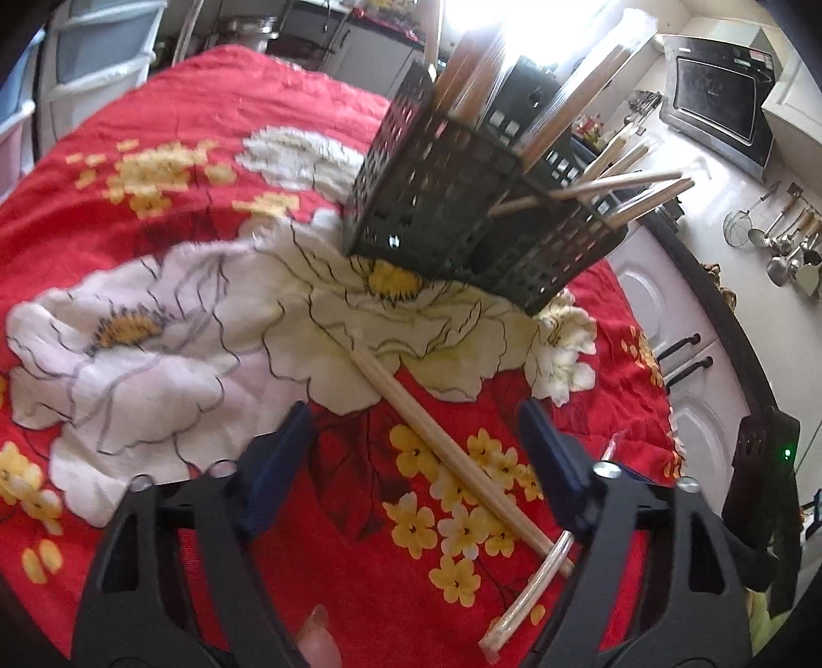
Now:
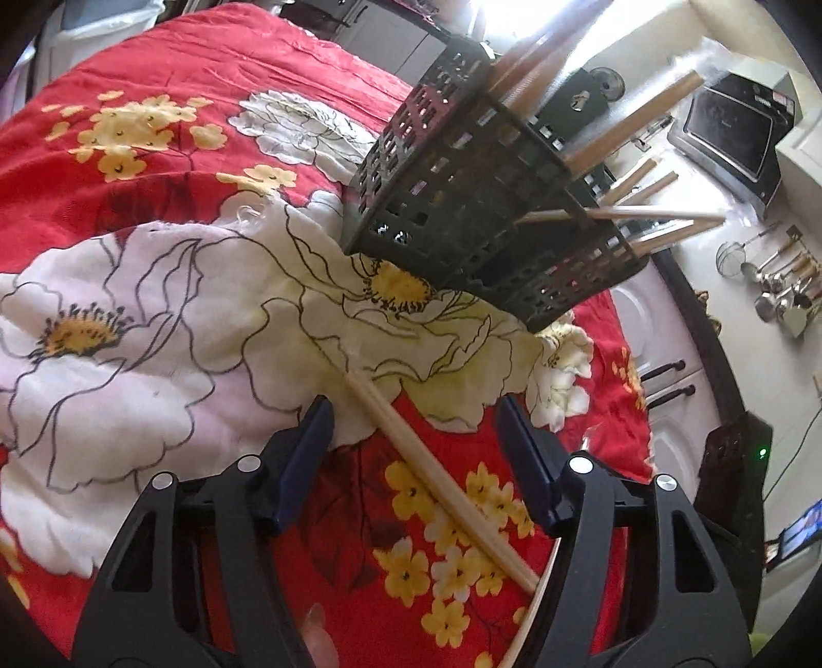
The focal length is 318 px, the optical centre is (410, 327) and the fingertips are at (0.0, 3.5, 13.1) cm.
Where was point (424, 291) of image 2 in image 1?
[416, 282]
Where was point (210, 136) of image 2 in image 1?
[222, 173]
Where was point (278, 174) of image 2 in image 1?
[283, 200]
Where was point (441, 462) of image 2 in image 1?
[444, 428]
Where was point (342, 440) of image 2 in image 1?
[351, 406]
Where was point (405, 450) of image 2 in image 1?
[408, 417]
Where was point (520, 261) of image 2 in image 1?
[501, 248]
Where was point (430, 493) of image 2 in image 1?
[434, 454]
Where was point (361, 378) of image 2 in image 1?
[365, 356]
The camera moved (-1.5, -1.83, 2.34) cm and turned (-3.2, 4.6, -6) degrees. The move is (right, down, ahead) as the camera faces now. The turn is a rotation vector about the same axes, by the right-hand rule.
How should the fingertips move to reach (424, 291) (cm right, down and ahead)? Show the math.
In image 1: (416, 282)
Lens distortion: small
Without the rotation = (416, 282) rotated by (3.2, -4.6, 6) degrees = (396, 263)
Shift in x = 396 − 424 = -28 px
Pixels from centre = 396 − 410 = -14 px
Depth = (focal length × move right − pixels from centre × move ahead) ÷ shift = (318 × (-1.5) − (-14) × 2.34) ÷ (-28) = (-477 − (-32.76)) ÷ (-28) = -444.24 ÷ (-28) = 15.9 cm
Right of the camera = (x − centre x) × depth ÷ focal length = (424 − 410) × 15.9 ÷ 318 = 0.7 cm
Down from the camera = (y − centre y) × depth ÷ focal length = (291 − 327) × 15.9 ÷ 318 = -1.8 cm
From the fingertips = (right, down, depth) − fingertips = (0.7, -1.8, 15.9) − (0.0, 3.5, 13.1) = (0.7, -5.3, 2.8) cm
Between the fingers? no
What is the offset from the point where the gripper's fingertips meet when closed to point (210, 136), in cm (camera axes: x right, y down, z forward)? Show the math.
In image 1: (222, 173)
Lens distortion: too large to triangulate
Depth ≈ 13.0 cm
Right of the camera ≈ -11.4 cm
Down from the camera ≈ -11.0 cm
From the fingertips = (right, down, depth) − fingertips = (-11.4, -11.0, 13.0) − (0.0, 3.5, 13.1) = (-11.4, -14.5, -0.1) cm
Between the fingers? no
